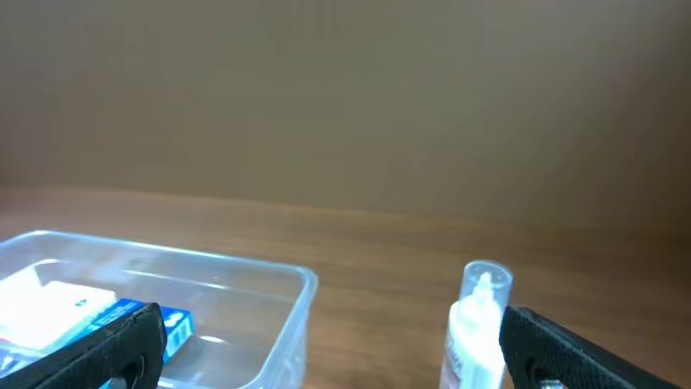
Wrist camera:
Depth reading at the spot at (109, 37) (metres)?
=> approximately 0.602 m
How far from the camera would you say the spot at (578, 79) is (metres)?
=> approximately 0.506 m
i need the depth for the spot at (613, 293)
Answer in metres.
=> approximately 0.429 m
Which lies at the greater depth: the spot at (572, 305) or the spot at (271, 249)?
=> the spot at (271, 249)
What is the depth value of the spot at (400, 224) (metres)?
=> approximately 0.599 m
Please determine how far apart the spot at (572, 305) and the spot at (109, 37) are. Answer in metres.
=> approximately 0.809 m
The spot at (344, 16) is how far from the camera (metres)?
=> approximately 0.525 m
